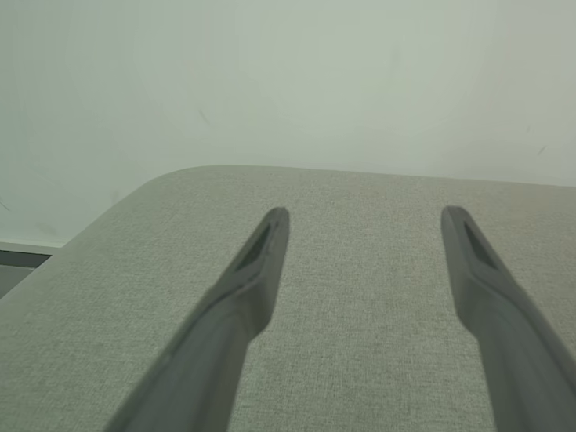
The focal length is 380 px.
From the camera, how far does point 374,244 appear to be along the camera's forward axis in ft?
1.143

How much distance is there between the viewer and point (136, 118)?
730mm

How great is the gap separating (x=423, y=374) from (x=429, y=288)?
7.7cm

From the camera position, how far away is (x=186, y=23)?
2.074 feet

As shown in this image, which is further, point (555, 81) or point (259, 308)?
point (555, 81)

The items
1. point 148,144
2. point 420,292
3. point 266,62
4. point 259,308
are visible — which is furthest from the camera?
point 148,144

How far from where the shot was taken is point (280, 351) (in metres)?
0.263

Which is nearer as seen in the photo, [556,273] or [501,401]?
[501,401]

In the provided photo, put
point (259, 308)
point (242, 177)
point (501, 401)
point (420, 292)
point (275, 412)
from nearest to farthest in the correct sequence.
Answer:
point (501, 401)
point (259, 308)
point (275, 412)
point (420, 292)
point (242, 177)

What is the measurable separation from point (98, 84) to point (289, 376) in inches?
26.06

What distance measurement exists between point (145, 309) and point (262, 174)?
0.253 meters

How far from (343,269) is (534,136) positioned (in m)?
0.484

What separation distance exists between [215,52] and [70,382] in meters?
0.530

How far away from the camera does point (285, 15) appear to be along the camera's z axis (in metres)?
0.590

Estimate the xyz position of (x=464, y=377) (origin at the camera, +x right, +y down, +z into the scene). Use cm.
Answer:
(11.2, 10.5, 22.7)

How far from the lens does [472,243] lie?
8.8 cm

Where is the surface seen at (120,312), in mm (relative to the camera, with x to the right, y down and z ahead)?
(-127, 74, 317)

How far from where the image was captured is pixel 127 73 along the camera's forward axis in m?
0.695

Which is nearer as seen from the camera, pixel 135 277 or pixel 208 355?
pixel 208 355

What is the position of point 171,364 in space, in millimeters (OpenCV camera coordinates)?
(-19, 25, 68)

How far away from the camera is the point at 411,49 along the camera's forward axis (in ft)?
1.856

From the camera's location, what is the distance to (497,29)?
0.522 metres

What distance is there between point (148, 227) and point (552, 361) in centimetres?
41.3
